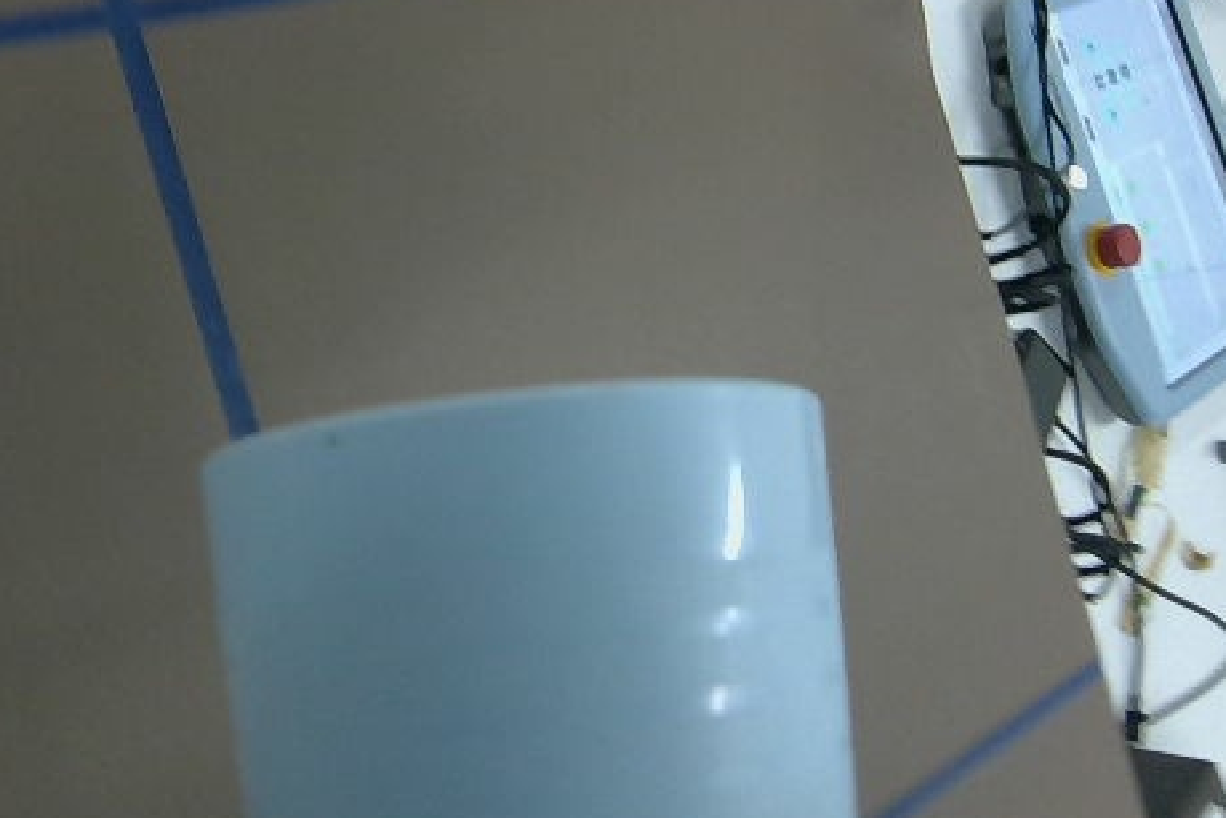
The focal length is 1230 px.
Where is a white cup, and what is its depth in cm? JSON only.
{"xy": [534, 648], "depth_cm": 10.6}
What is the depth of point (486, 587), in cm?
10.7
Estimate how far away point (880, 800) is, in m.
0.532
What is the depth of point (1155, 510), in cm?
83.9
